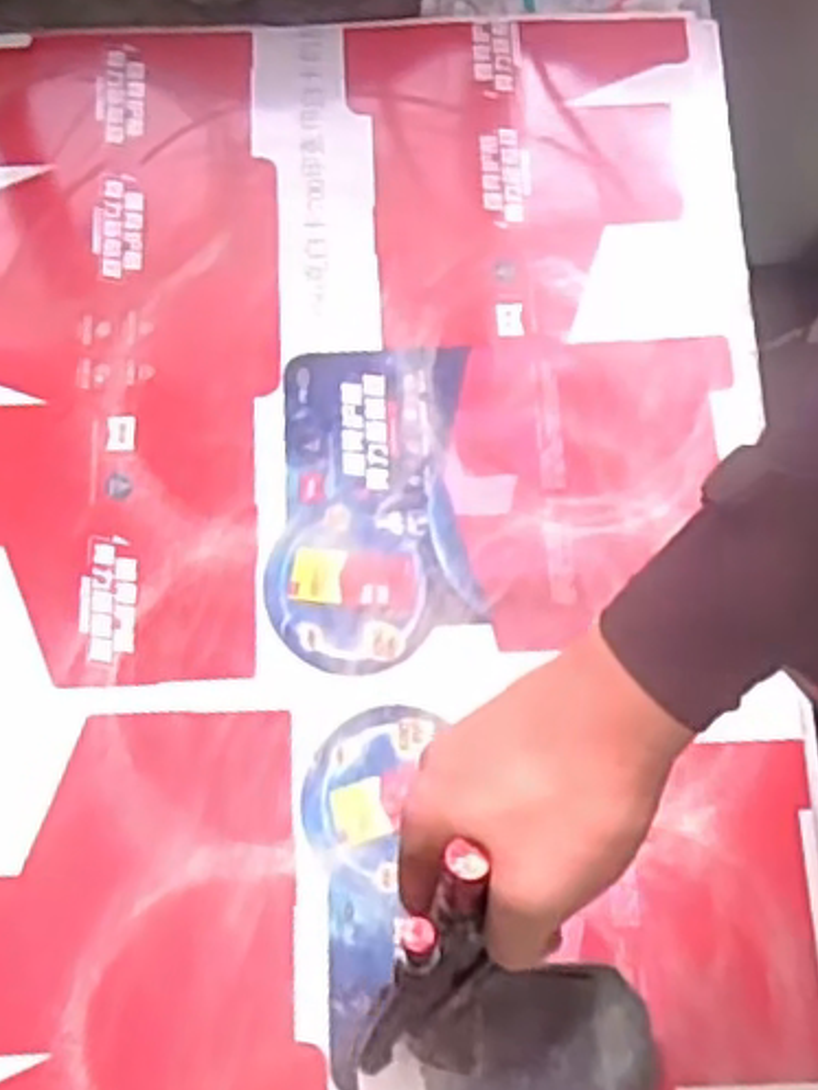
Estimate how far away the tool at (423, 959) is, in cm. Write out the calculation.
Edges: (482, 852), (371, 1076)
Physical size across the line of sight ≈ 8.6 cm
Size in pixels = sqrt((482 - 371)^2 + (1076 - 852)^2) = 250 px
Focal length ≈ 1230 px
Depth = focal length * physical size / size in pixels = 1230 * 8.6 / 250 = 42.3 cm
